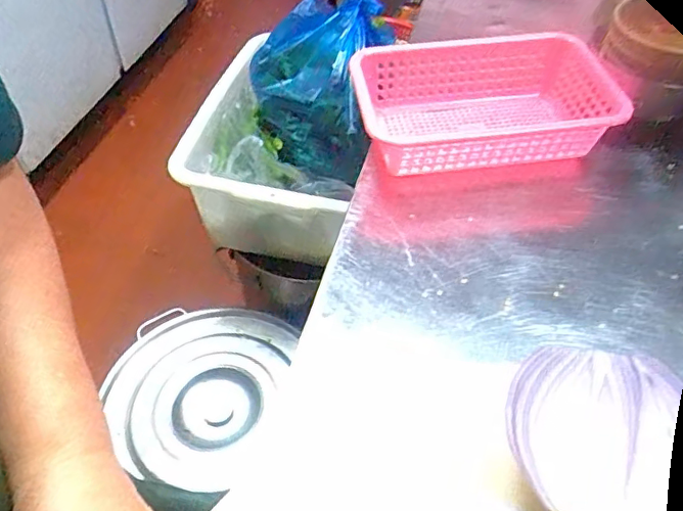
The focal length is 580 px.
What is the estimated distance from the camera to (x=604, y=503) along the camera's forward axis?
0.856 ft

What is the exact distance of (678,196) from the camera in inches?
21.24

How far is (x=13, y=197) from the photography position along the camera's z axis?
29.5cm

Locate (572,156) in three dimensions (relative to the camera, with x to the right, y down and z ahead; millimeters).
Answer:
(223, -96, 565)

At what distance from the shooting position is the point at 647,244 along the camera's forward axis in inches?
19.92

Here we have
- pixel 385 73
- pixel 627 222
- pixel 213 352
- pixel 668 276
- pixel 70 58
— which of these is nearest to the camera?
pixel 668 276

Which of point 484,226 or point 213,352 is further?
point 213,352

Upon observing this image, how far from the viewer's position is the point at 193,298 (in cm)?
119.4

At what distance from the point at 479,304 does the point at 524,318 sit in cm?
3.6

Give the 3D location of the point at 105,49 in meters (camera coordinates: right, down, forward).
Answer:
(-0.729, -0.637, 1.805)

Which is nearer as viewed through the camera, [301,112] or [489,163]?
[489,163]

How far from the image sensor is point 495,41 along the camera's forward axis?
1.948 ft

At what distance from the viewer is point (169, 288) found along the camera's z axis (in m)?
1.197

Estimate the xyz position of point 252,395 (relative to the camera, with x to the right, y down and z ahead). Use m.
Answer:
(-0.162, 0.252, 1.056)

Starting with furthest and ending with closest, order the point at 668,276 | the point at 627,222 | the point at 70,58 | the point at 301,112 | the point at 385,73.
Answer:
the point at 70,58 > the point at 301,112 > the point at 385,73 > the point at 627,222 > the point at 668,276

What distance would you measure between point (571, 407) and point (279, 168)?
2.444ft

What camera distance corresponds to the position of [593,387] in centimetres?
28.0

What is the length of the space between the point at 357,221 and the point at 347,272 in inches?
2.38

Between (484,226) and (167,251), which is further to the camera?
(167,251)

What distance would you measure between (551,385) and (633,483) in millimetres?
53

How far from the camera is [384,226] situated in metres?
0.540

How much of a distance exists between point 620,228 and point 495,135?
14.1 cm

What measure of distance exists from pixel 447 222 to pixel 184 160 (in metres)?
0.598
